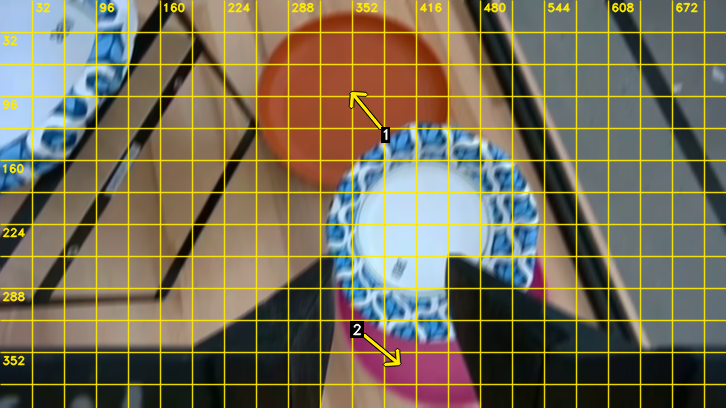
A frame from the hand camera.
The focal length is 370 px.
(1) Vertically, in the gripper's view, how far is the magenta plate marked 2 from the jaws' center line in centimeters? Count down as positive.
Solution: 20.1
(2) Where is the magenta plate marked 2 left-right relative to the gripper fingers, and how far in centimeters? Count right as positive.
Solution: 2.5
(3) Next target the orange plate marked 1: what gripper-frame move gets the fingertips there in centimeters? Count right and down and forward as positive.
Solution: -2.0, -2.8, 32.0
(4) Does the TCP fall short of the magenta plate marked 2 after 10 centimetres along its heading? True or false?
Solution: True.
